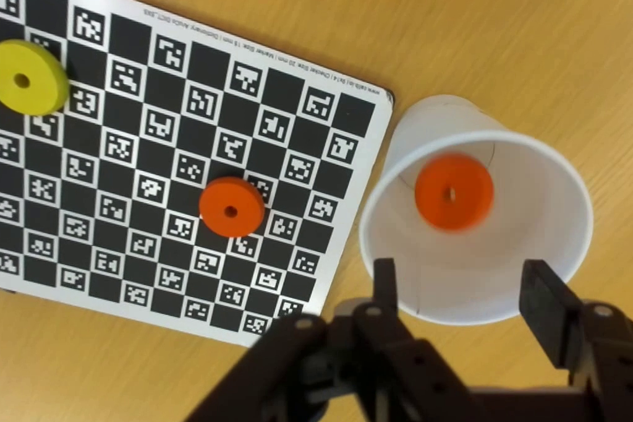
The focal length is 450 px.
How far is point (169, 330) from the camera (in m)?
0.343
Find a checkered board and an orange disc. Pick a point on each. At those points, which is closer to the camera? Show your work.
Checkered board: at (357, 180), depth ≈ 26.7 cm
Orange disc: at (453, 217), depth ≈ 22.0 cm
Depths: 22.0 < 26.7
Closer to the camera: orange disc
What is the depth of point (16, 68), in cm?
22.6
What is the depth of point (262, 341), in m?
0.110
